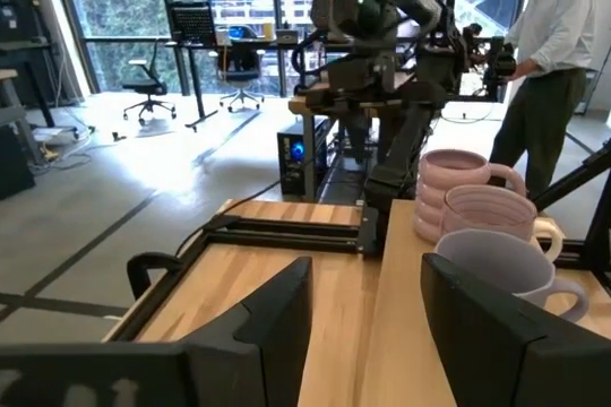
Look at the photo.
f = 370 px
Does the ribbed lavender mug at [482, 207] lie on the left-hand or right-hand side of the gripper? Relative to the gripper, the ribbed lavender mug at [482, 207] is on the right.
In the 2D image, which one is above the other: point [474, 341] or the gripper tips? In the 2D image, the gripper tips are above point [474, 341].
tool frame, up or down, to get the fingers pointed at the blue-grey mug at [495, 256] In the gripper's frame, the vertical direction toward the blue-grey mug at [495, 256] is down.
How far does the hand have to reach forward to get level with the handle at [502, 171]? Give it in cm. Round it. The forward distance from the fingertips along the tool axis to the handle at [502, 171] is 32cm.
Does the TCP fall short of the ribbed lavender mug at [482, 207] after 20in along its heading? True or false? false
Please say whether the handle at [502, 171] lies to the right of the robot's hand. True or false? true
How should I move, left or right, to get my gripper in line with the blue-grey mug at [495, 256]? From the hand's current position, the blue-grey mug at [495, 256] is to the right.
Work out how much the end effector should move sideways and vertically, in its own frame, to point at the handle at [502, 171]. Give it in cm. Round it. In the gripper's own frame, pointing the fingers straight at the handle at [502, 171] calls for a shift of 19cm to the right and 5cm down.
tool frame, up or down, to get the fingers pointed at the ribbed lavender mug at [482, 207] In the tool frame, the vertical direction toward the ribbed lavender mug at [482, 207] is down.
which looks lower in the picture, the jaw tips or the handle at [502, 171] The jaw tips are lower in the picture.
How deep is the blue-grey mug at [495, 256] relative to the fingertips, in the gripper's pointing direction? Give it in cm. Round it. Along the tool axis, the blue-grey mug at [495, 256] sits beyond the tool tip by 19cm.
